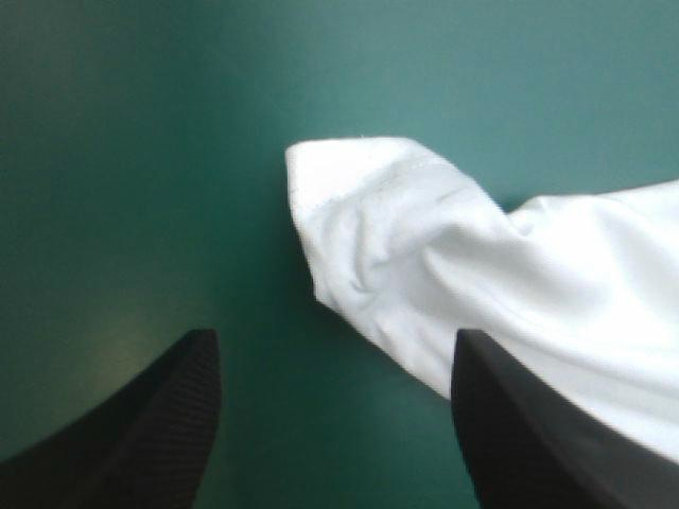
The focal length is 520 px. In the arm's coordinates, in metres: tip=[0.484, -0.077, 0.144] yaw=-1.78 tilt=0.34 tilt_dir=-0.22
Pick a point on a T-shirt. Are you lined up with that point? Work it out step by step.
T-shirt: at (423, 243)
Going straight down, the gripper lands at: (339, 315)
Offset right in the image ≈ 0.030 m
Offset up in the image ≈ 0.024 m
Image right, in the arm's axes = (cos(yaw), sin(yaw)) = (cos(-1.78), sin(-1.78)) = (-0.208, -0.978)
Image up, in the arm's axes = (-sin(yaw), cos(yaw)) = (0.978, -0.208)
Move = offset right * image right + offset up * image up = 0.030 * (-0.208, -0.978) + 0.024 * (0.978, -0.208) = (0.017, -0.034) m
Goal = tip + move = (0.484, -0.077) + (0.017, -0.034) = (0.501, -0.111) m
Length of the move = sqrt(0.017^2 + (-0.034)^2) = 0.038 m
Lined up (within 0.02 m)? 0.038 >= 0.02, so no
